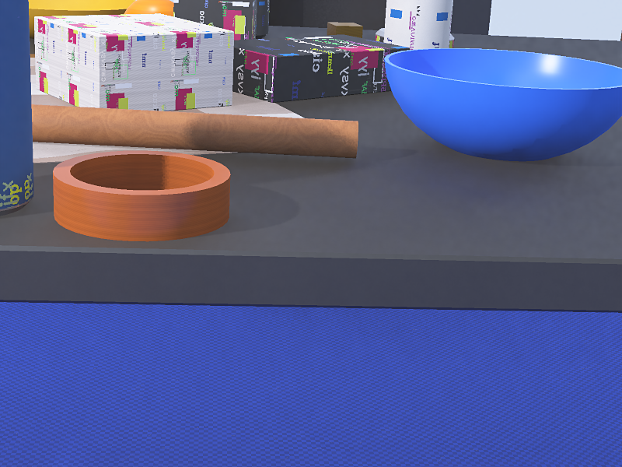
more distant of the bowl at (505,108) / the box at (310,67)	the box
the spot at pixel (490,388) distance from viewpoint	2097 millimeters
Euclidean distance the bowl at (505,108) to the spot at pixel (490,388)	1493 millimeters
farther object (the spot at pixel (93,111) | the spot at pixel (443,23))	the spot at pixel (443,23)
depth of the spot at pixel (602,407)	2044 millimeters
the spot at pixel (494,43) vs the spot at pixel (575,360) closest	the spot at pixel (494,43)
